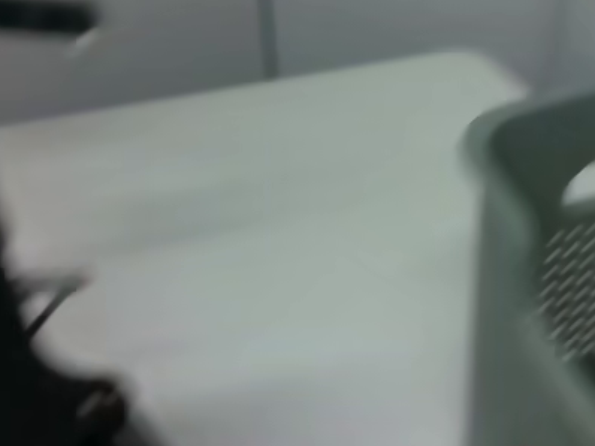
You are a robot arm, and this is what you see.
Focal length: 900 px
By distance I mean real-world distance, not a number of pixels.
> Straight-line distance, the spot at (235, 98) to the spot at (452, 211)? No need to be exact.
0.23m
> In this picture, how far from the camera is the spot at (452, 211)? No need to be exact.
0.64m
> Identify the one closer to the camera: the spot at (308, 92) or the spot at (416, 175).
the spot at (416, 175)
> Please tell me the depth of the spot at (207, 74) as seen from the camera. No need to be exact.
0.84m
